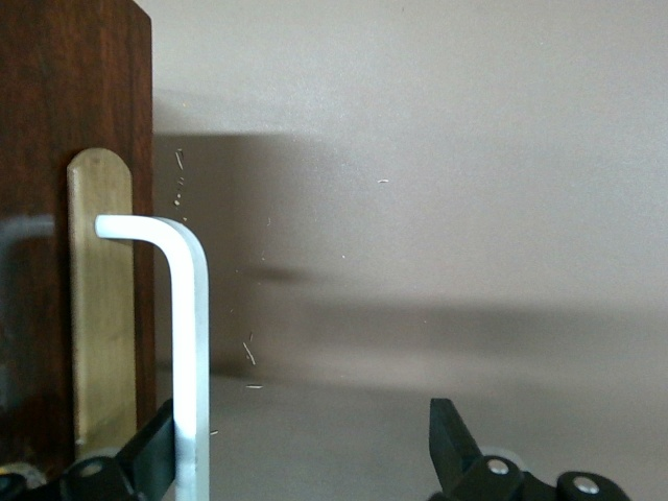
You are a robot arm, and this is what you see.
**Cutting the print down the middle and keeping only the right piece, would you still have most of the white U-shaped bar handle?**
no

**If the robot was trying to centre the tan backing plate seen at x=98, y=176, did its aim overshoot to the left?**
no

**To hold on to the tan backing plate seen at x=98, y=176 with a single half-width crop, which side should I cut away, left or right?**
right

